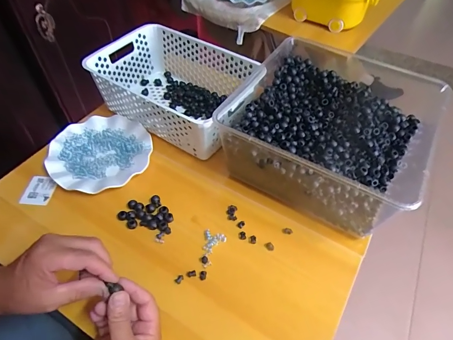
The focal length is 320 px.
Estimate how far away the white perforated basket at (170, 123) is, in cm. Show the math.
Opposite edges: (81, 64), (218, 129)
Actual size ≈ 30.9 cm
Size in pixels = sqrt((218 - 81)^2 + (129 - 64)^2) = 152 px
Depth = focal length * actual size / size in pixels = 320 * 30.9 / 152 = 65.1 cm
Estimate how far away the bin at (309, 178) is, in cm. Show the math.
Opposite edges: (214, 111), (427, 175)
Actual size ≈ 38.9 cm
Size in pixels = sqrt((427 - 214)^2 + (175 - 111)^2) = 222 px
Depth = focal length * actual size / size in pixels = 320 * 38.9 / 222 = 56.1 cm
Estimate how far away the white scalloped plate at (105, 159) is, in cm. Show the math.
Opposite edges: (47, 151), (152, 151)
Actual size ≈ 19.7 cm
Size in pixels = 152 - 47 = 105 px
Depth = focal length * actual size / size in pixels = 320 * 19.7 / 105 = 60.0 cm
